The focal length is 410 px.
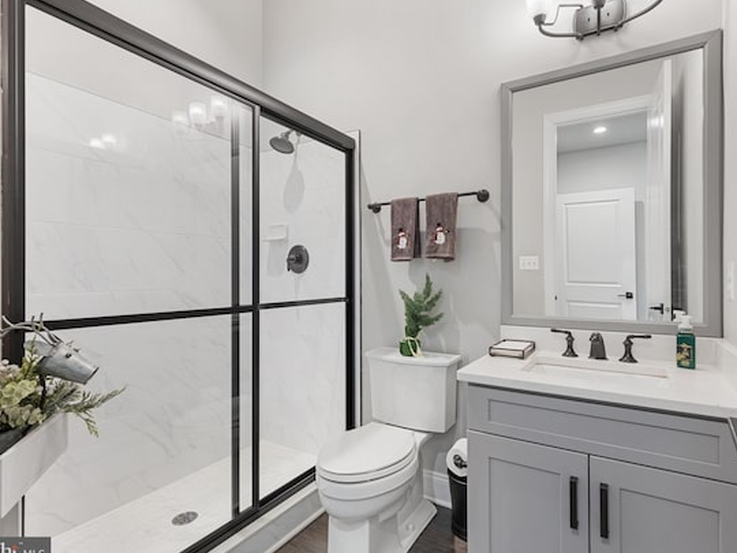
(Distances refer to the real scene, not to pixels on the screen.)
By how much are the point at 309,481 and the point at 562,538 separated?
128 cm

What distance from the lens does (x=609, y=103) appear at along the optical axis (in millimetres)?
1642

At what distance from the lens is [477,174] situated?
6.39 feet

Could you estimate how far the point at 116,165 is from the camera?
6.31 ft

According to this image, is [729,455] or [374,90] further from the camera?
[374,90]

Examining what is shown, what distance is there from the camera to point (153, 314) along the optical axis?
1543 millimetres

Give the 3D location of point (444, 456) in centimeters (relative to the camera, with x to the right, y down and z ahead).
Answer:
(39, 91, 204)

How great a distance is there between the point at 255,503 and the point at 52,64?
6.21 feet

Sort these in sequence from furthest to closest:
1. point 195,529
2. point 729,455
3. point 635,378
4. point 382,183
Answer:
point 382,183 > point 195,529 > point 635,378 > point 729,455

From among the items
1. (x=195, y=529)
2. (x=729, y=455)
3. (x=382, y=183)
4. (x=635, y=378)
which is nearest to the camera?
(x=729, y=455)

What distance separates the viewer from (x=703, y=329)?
1.43 meters

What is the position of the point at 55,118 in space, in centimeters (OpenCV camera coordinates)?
(-125, -64, 172)

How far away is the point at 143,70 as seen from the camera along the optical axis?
5.61 ft

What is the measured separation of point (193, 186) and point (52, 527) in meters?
1.56

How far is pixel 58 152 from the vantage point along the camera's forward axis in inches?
68.8

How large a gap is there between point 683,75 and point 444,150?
3.28 feet

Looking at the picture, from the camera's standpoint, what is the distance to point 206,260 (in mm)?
1929

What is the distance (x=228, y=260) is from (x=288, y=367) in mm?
743

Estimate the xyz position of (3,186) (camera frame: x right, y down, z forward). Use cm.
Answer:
(-95, -24, 113)

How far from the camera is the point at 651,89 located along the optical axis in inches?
61.8

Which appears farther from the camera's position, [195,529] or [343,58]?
[343,58]

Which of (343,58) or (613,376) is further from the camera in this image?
(343,58)

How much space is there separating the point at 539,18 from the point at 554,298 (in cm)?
116
